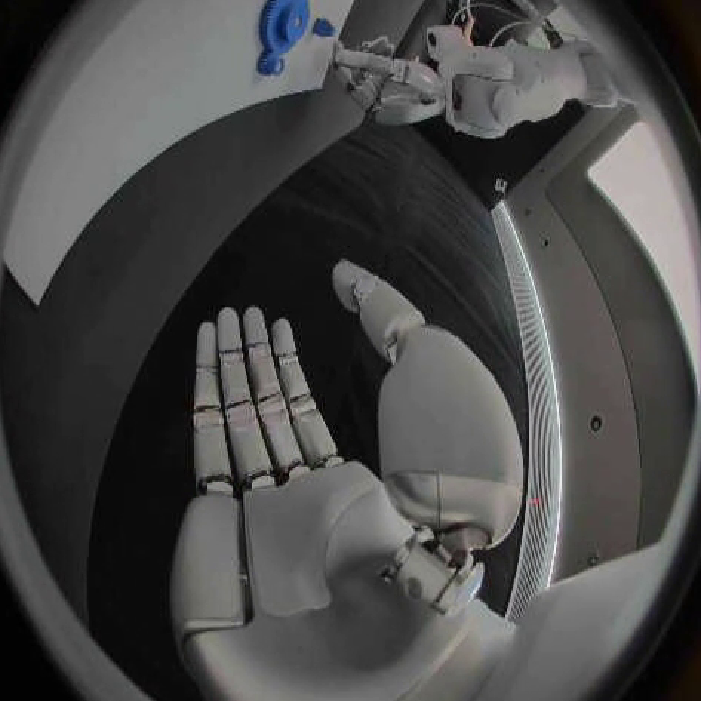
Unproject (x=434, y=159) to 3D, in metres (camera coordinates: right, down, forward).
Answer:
(0.906, -1.614, 1.639)

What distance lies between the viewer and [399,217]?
3.042ft

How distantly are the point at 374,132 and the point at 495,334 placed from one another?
1.48m

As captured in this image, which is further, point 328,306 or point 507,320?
point 507,320

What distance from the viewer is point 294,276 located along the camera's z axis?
57.9cm

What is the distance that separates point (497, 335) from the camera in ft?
3.40

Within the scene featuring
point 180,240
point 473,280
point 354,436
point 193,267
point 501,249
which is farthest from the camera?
point 501,249

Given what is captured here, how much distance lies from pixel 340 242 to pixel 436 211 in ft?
2.92

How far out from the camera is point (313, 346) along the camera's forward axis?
533 mm

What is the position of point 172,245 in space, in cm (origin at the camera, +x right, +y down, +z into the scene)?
(-17.8, -8.5, 14.1)

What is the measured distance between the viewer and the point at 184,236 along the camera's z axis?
15.3 centimetres

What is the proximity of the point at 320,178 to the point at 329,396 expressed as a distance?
76.7 centimetres

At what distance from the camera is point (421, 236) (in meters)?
0.96

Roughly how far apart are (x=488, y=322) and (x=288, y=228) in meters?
1.12

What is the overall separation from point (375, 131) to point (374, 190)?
2.716 feet

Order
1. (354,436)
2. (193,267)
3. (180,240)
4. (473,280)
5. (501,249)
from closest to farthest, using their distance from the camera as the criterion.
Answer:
1. (180,240)
2. (193,267)
3. (354,436)
4. (473,280)
5. (501,249)

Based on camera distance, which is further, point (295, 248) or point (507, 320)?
point (507, 320)

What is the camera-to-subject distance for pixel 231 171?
0.17m

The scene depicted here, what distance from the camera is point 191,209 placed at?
0.474 feet

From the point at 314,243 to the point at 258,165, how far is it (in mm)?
444

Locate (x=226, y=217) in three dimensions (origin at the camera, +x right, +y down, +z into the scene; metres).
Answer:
(-0.165, -0.143, 0.213)

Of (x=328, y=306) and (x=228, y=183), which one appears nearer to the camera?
(x=228, y=183)

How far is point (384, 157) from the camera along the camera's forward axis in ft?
3.64
